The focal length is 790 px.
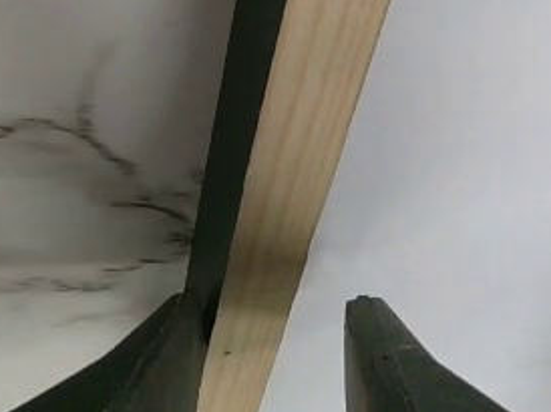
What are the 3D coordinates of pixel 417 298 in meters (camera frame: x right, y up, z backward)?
(0.035, -0.023, -0.194)

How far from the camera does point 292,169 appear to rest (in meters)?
0.13

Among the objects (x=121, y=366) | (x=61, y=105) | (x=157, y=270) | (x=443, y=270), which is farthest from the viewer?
(x=443, y=270)

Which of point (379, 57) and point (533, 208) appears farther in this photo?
point (533, 208)

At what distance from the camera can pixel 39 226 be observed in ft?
0.48

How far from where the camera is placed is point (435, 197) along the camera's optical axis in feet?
0.55

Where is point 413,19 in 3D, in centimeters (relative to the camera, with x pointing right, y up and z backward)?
(2.4, 3.2, -13.5)

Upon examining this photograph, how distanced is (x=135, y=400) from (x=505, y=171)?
10.3cm

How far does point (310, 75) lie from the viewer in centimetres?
11.6

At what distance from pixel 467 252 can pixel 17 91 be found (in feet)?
0.36

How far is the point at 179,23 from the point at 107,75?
1.5 centimetres

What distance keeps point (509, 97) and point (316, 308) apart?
0.07 metres

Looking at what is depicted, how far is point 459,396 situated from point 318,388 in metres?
0.12

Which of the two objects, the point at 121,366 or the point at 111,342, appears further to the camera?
the point at 111,342

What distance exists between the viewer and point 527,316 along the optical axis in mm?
215

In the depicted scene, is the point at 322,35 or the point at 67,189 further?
the point at 67,189

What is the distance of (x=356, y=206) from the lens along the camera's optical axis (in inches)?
6.46

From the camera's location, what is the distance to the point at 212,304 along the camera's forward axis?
0.479ft

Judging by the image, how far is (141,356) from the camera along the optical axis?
4.32 inches

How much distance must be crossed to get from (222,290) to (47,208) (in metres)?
0.04

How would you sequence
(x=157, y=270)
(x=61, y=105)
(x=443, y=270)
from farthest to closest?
(x=443, y=270), (x=157, y=270), (x=61, y=105)

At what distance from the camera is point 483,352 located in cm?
22.2

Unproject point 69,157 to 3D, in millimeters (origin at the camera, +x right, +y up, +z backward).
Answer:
(-35, 8, -137)
